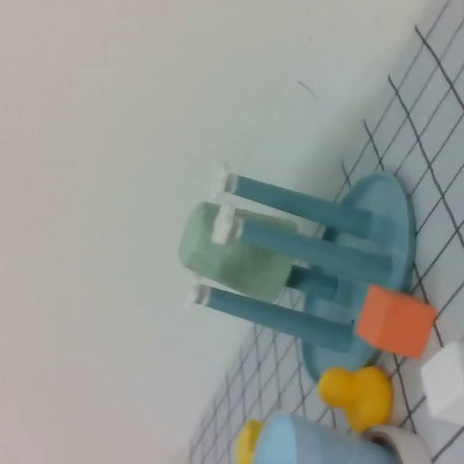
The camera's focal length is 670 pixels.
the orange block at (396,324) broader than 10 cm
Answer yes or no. no
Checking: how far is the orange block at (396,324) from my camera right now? Its depth is about 39.4 cm.
